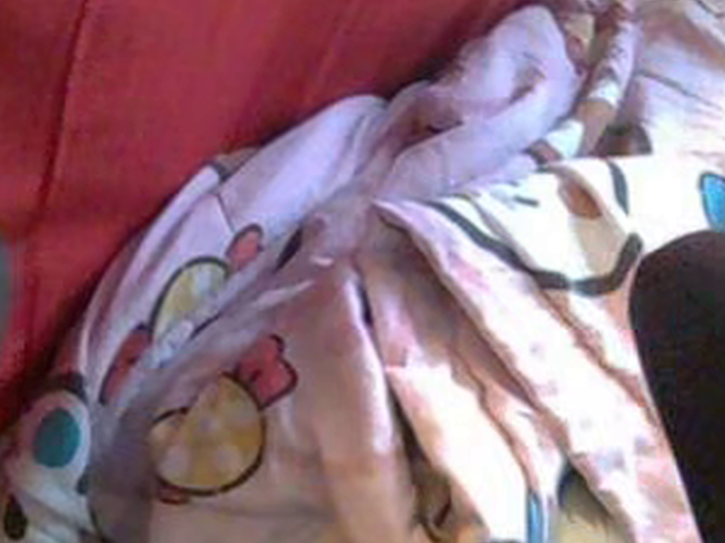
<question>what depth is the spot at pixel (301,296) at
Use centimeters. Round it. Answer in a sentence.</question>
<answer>Relative to the camera, the spot at pixel (301,296) sits at a depth of 49 centimeters.</answer>
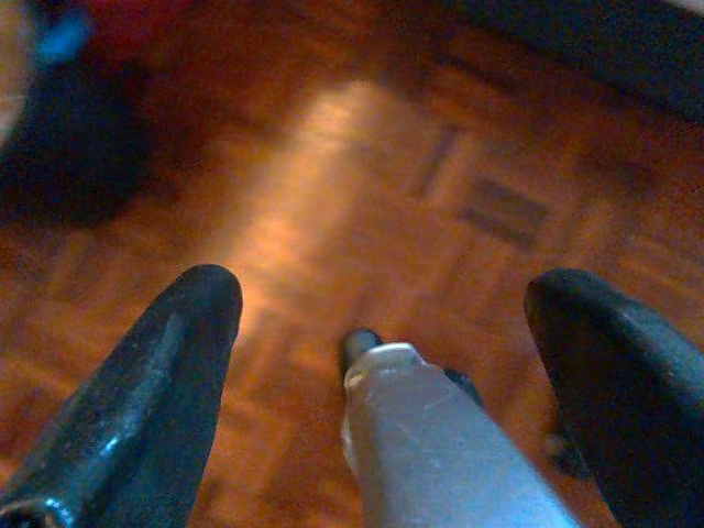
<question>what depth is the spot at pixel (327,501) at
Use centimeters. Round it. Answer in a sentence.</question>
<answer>Relative to the camera, the spot at pixel (327,501) sits at a depth of 63 centimeters.</answer>
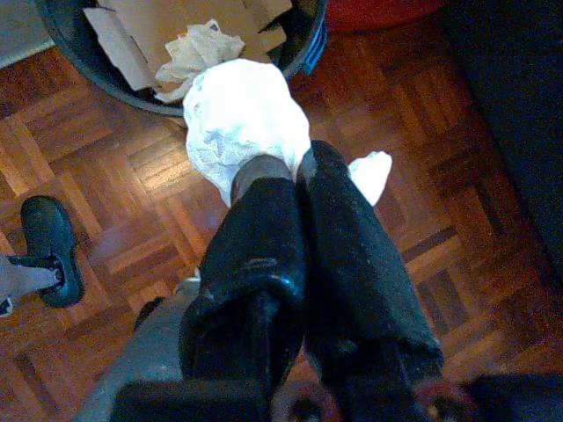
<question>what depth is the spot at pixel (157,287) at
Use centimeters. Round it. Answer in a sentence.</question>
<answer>Relative to the camera, the spot at pixel (157,287) sits at a depth of 65 centimeters.</answer>
